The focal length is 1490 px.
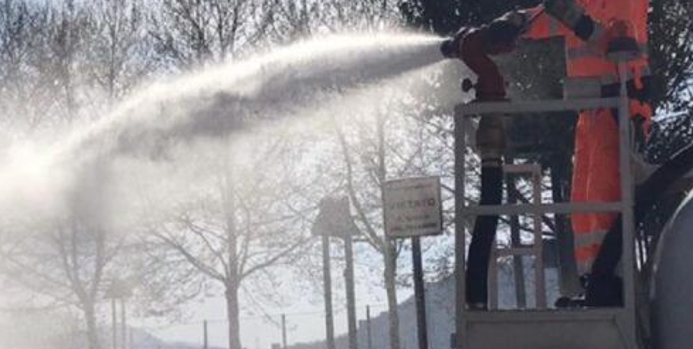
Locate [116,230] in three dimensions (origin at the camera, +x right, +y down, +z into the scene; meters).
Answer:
(-4.70, 1.15, 30.27)

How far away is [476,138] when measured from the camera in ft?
18.1

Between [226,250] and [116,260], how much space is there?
9.98ft

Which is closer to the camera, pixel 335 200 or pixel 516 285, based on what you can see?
pixel 516 285

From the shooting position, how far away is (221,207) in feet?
93.6

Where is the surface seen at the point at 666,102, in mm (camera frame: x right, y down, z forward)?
(4052, -907, 18995)

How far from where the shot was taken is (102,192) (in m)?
22.3

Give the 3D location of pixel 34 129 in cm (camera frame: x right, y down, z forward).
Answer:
(-637, -91, 3016)

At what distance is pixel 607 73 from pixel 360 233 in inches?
849

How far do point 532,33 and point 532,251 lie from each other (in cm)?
119

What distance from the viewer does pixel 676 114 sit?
761 inches

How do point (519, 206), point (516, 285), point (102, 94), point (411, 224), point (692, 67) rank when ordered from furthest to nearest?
point (102, 94) > point (692, 67) > point (411, 224) > point (516, 285) > point (519, 206)

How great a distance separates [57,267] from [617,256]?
91.7 ft

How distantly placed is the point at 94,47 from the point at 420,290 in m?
18.5

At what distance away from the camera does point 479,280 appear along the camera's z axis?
547 cm

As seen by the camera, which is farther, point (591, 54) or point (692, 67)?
point (692, 67)

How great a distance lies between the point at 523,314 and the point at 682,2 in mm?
15121

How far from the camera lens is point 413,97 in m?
20.4

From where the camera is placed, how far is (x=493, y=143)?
5.47 m

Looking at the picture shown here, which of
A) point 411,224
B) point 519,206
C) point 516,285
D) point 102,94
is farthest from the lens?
point 102,94

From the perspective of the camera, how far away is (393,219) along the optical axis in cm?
1281

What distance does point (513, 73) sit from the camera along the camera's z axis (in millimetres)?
16532

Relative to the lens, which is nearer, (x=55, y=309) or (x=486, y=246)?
(x=486, y=246)
